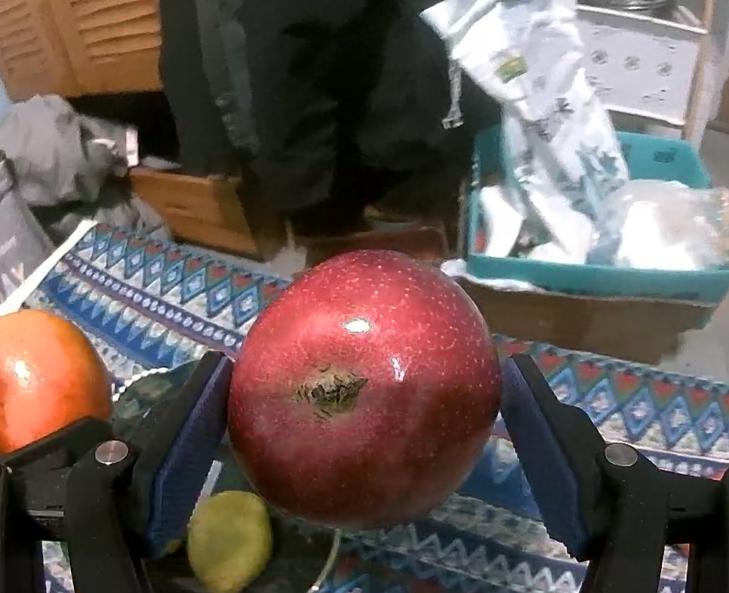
Distance from pixel <244, 481> to pixel <93, 304> in m? Digits only.
0.298
Work out how far pixel <93, 304> is from the camera's viewpoint. Answer in m. Digits only.
0.493
What's the z-distance of pixel <524, 183> from the camera in m? Digits only.
0.522
Please report the distance between the lens and pixel <309, 251>. Answer in m. Digits only.
0.892
Work out which of pixel <343, 81> and pixel <68, 50> is closer to the camera.
pixel <343, 81>
